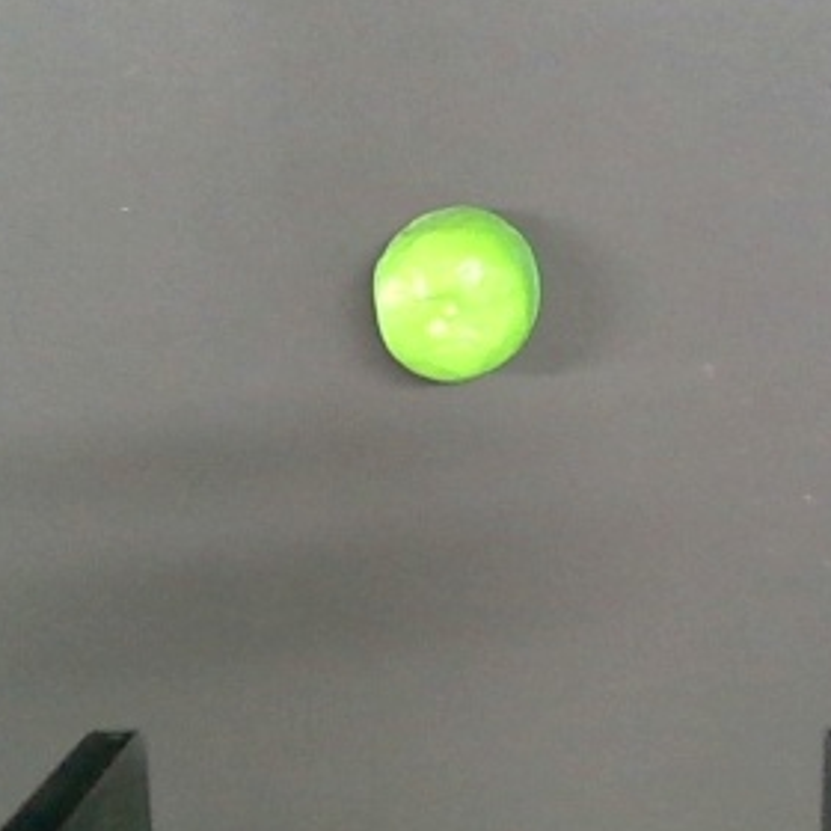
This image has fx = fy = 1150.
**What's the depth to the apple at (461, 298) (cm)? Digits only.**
49.0

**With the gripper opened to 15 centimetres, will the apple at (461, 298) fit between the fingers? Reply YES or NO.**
YES

